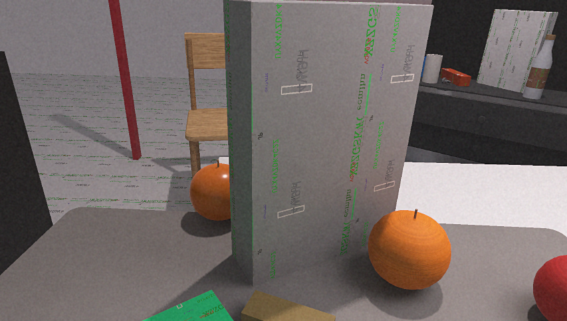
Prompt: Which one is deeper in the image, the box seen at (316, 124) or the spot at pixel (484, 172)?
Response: That's the spot at pixel (484, 172).

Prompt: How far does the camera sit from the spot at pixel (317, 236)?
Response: Around 0.391 m.

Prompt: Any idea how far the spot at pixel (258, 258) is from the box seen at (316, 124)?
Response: I'd say 0.145 m.

